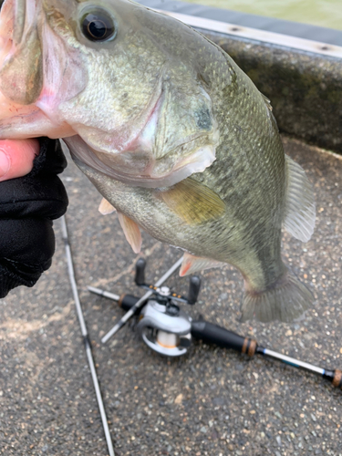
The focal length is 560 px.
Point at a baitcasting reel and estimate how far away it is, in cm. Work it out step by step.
Position in the image: (164, 316)
Edge pixels: (143, 259), (175, 356)
Size in the image = √((175 − 143)² + (356 − 259)²) = 102 px
True size ≈ 10.7 cm
Distance = focal length × true size / size in the image = 560 × 10.7 / 102 = 58.7 cm
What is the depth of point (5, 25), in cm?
32.9
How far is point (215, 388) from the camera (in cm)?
58.8
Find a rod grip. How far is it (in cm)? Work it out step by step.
Position in the image: (222, 337)
Edge pixels: (191, 326), (255, 349)
Size in the image = √((255 − 191)² + (349 − 326)²) = 68 px
True size ≈ 7.3 cm
Distance = focal length × true size / size in the image = 560 × 7.3 / 68 = 60.1 cm
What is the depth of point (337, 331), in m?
0.632
